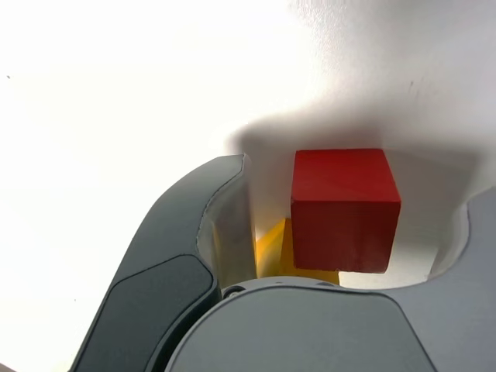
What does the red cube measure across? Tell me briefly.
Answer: The red cube is approximately 3.9 centimeters in width.
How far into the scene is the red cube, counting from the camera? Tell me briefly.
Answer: The estimated depth of the red cube from the camera is 11.2 centimeters.
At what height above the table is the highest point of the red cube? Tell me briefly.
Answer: The top of the red cube is 4.3 centimeters above the table.
